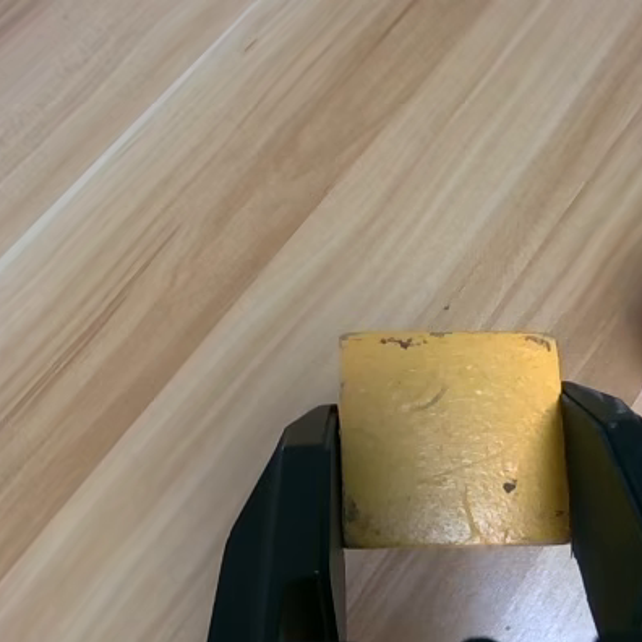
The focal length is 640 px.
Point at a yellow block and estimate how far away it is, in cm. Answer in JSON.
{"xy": [453, 438], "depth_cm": 10.9}
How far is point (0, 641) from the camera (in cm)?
20.2
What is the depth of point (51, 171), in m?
0.26
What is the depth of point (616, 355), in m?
0.23
